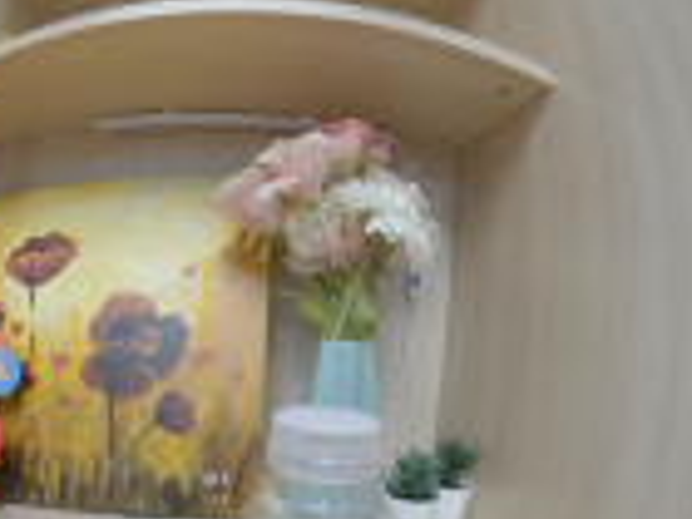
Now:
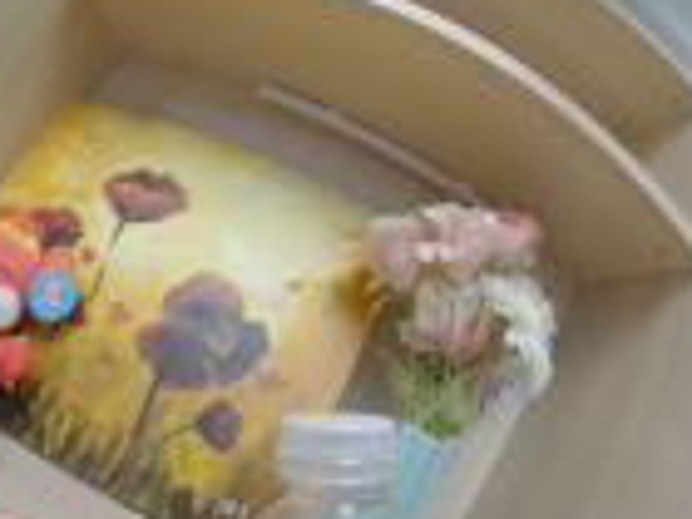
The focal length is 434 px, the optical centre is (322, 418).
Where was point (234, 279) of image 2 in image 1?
[139, 288]
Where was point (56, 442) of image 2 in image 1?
[53, 489]
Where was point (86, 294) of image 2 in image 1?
[27, 358]
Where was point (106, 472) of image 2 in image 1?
[101, 494]
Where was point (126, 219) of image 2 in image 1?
[34, 284]
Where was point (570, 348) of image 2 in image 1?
[468, 211]
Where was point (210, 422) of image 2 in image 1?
[166, 414]
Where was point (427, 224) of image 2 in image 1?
[266, 168]
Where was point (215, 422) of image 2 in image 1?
[170, 412]
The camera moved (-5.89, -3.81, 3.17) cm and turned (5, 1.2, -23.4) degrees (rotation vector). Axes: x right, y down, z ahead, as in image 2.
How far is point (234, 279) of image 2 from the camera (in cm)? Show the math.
In image 1: (139, 288)
Lens distortion: too large to triangulate
Estimated depth: about 41.7 cm
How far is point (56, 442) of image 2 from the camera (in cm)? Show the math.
In image 1: (53, 489)
Lens distortion: too large to triangulate
Estimated depth: about 37.8 cm
